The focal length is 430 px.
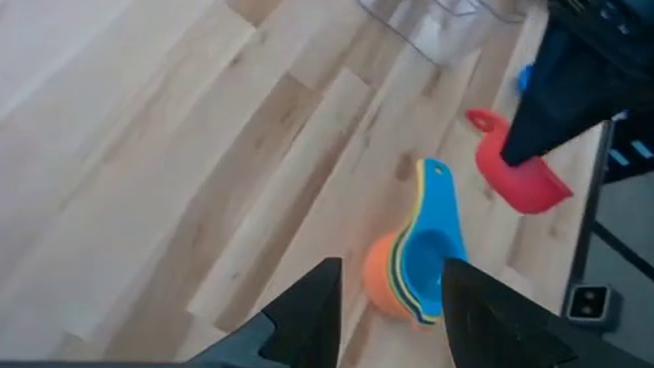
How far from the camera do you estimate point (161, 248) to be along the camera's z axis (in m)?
0.336

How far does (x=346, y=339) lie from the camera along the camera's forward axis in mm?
370

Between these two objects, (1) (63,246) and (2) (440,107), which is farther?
(2) (440,107)

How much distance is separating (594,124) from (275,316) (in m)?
0.203

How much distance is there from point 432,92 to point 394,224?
170 millimetres

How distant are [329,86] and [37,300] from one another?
30.0 cm

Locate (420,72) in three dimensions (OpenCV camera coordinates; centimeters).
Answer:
(10.8, -12.7, 49.4)

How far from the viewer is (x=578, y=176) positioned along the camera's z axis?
1.828ft

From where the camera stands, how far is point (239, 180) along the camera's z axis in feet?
1.229

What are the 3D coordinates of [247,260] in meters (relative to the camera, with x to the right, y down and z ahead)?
(-0.065, 0.063, 0.358)

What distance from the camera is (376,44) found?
0.480m

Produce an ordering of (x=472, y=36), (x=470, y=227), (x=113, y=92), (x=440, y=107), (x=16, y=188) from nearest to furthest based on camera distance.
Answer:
(x=16, y=188) → (x=113, y=92) → (x=470, y=227) → (x=440, y=107) → (x=472, y=36)

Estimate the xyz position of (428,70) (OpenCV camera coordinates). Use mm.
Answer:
(119, -132, 502)

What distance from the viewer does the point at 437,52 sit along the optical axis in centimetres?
51.5

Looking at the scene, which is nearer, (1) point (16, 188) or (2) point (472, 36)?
(1) point (16, 188)

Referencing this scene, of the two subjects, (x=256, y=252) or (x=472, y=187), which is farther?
(x=472, y=187)

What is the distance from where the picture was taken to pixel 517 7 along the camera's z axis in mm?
609

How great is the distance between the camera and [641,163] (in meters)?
0.774

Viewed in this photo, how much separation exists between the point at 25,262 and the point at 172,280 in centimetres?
9.3

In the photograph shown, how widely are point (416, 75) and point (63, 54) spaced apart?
337 millimetres

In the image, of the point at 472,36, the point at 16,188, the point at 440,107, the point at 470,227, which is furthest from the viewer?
the point at 472,36

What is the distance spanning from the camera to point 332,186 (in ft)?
1.341

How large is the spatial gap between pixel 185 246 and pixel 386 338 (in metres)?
0.193
